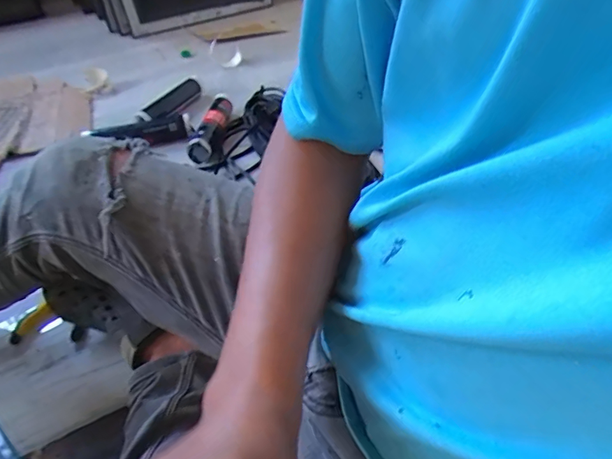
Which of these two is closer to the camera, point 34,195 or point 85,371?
point 34,195

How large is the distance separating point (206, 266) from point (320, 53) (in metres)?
0.214

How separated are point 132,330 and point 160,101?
2.198 feet

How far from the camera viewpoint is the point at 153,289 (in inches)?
16.71

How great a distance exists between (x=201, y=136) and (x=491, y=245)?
2.487 ft

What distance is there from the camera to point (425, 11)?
19.7 cm

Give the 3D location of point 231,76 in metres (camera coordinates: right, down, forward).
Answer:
(-0.202, -0.418, 1.232)

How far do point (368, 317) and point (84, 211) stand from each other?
0.317m

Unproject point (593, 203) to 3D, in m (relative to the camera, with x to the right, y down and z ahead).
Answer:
(0.100, -0.009, 0.156)

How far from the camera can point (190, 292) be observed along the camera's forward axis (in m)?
0.413

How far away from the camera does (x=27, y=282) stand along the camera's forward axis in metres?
0.497

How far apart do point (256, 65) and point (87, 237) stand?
1.005 meters

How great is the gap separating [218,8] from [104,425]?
1442 millimetres

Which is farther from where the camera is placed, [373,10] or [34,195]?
[34,195]

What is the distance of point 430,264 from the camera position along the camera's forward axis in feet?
0.751

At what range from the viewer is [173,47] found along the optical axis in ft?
4.939

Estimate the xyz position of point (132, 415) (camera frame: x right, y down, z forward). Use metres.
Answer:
(-0.169, 0.181, 0.441)

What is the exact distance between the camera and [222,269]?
16.12 inches

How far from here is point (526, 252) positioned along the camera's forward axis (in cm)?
18.3

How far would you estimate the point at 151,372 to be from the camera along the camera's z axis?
0.458 meters

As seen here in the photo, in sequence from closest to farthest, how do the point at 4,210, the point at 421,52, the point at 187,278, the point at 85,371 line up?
1. the point at 421,52
2. the point at 187,278
3. the point at 4,210
4. the point at 85,371

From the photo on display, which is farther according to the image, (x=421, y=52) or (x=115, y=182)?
(x=115, y=182)

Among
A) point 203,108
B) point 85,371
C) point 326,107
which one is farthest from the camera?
point 203,108
